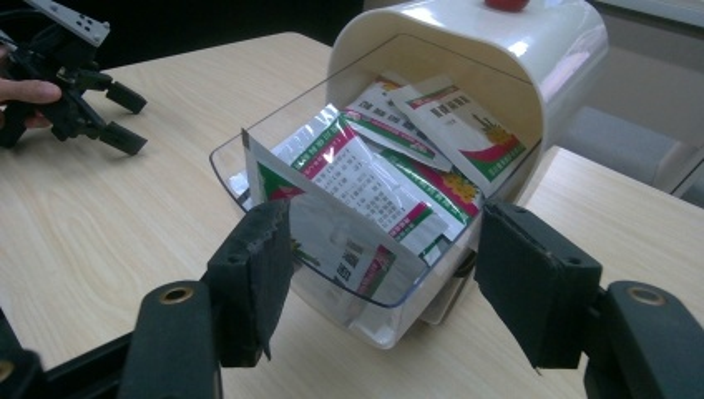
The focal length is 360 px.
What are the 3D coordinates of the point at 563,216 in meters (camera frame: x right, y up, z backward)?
(0.240, -0.018, -0.403)

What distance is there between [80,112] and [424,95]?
34.3 cm

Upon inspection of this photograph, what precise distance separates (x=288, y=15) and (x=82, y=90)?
3.165 ft

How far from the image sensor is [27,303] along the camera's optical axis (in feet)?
0.847

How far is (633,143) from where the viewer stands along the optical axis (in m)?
1.942

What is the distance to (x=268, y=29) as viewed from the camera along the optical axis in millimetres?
1190

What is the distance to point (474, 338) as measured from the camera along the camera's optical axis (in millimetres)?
280

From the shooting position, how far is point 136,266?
291mm

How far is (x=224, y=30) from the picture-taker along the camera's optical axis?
1073 mm

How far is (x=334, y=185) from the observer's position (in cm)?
17.2

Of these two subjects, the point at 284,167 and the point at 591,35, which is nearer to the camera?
the point at 284,167

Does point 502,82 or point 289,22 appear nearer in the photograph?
point 502,82

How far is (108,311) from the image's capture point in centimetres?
26.1

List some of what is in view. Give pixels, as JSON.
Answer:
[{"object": "clear tray", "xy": [349, 275]}]

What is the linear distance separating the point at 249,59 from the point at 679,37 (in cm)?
138.5

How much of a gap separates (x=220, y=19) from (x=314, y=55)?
1.855ft

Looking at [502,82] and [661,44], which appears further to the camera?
[661,44]

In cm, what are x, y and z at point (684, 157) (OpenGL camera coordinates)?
(129.8, 16.9, -138.9)
